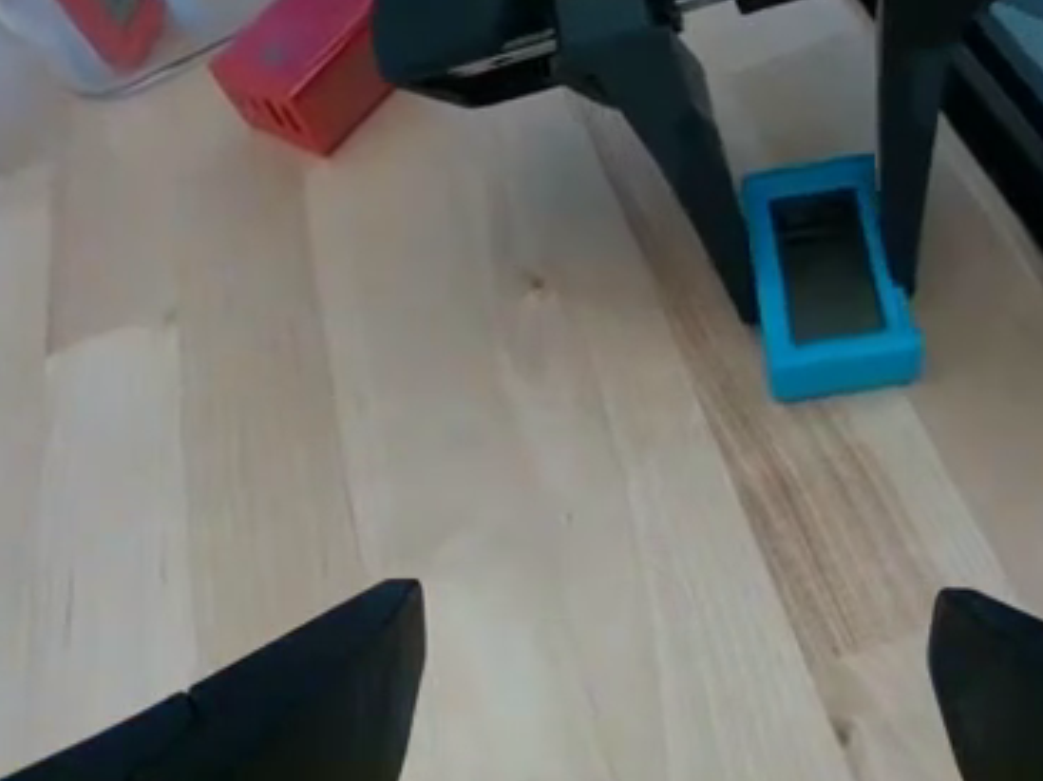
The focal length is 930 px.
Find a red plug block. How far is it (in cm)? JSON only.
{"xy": [303, 84], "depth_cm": 29.3}
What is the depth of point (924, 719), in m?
0.188
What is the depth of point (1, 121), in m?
0.368
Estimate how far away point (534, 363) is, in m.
0.252
